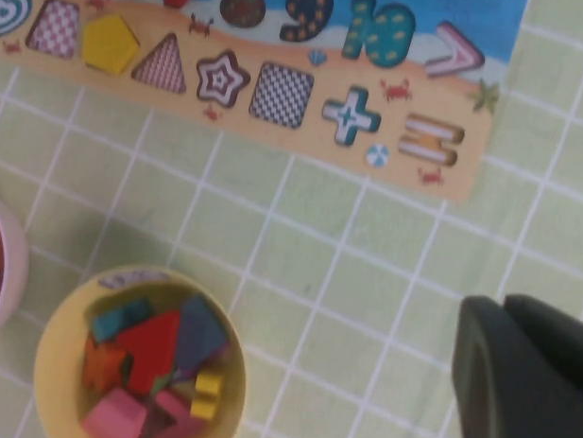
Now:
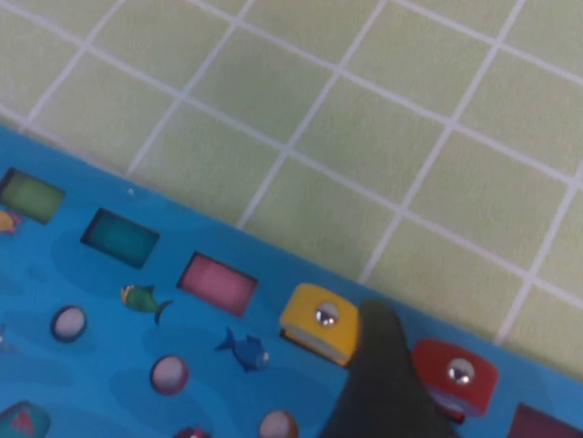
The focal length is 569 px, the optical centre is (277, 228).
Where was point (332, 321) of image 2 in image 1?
out of view
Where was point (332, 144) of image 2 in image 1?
out of view
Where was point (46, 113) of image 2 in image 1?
out of view
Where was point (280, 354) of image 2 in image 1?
out of view
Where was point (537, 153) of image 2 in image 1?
out of view
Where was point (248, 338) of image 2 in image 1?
out of view
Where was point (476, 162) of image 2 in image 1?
out of view
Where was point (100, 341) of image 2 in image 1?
out of view
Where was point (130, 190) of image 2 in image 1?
out of view
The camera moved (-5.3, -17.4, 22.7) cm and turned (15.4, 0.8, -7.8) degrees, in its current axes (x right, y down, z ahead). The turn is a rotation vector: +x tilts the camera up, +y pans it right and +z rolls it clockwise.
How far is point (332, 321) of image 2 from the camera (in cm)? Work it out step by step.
Match in image 1: out of view, so can't triangulate
Estimated depth ≈ 14.8 cm
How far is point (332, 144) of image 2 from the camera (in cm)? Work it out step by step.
Match in image 1: out of view, so can't triangulate
Estimated depth ≈ 20.9 cm
